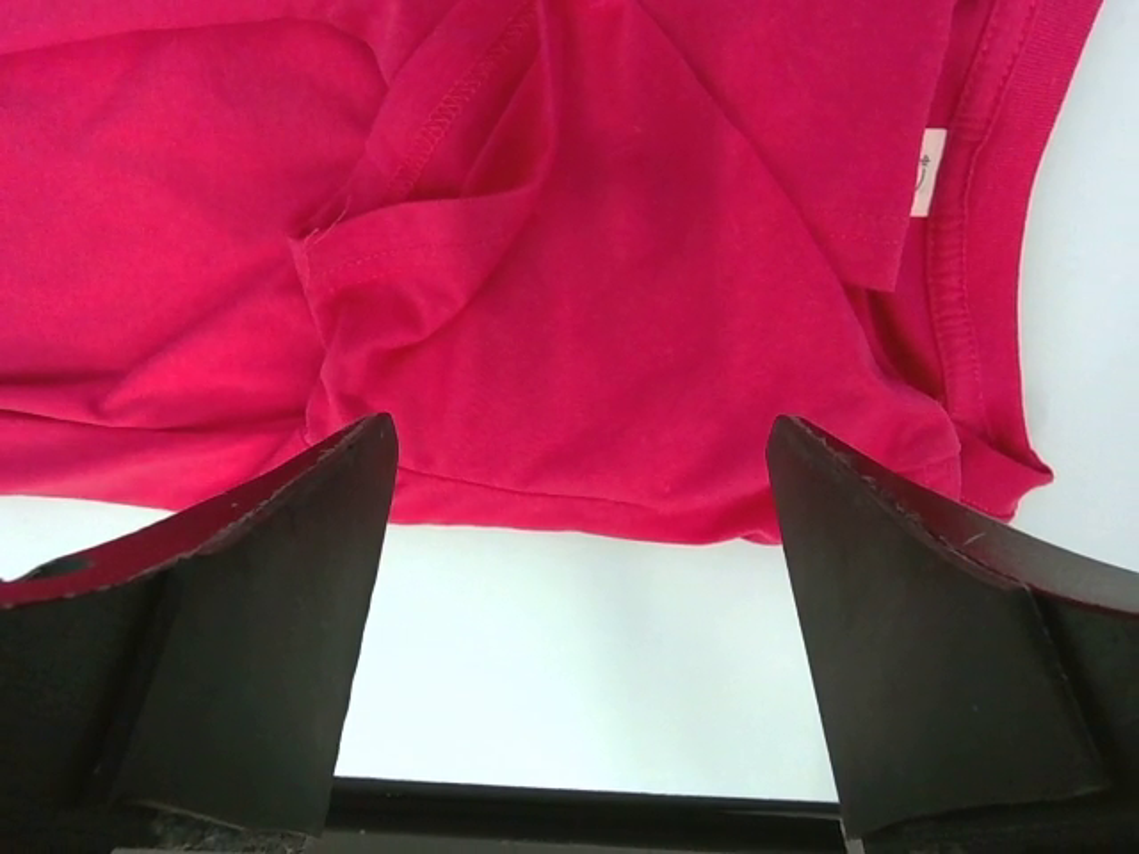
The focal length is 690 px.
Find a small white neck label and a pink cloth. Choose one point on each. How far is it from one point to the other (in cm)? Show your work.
Small white neck label: pixel (935, 134), depth ~ 19.4 cm
Pink cloth: pixel (588, 239), depth ~ 22.3 cm
Difference across the image ~ 10.3 cm
Depth difference = 22.3 - 19.4 = 2.9 cm
Distance = sqrt(difference across the image**2 + depth difference**2) = sqrt(10.3**2 + 2.9**2) = 10.7 cm
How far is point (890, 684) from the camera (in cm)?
9.5
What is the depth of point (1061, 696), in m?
0.061
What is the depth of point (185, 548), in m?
0.080
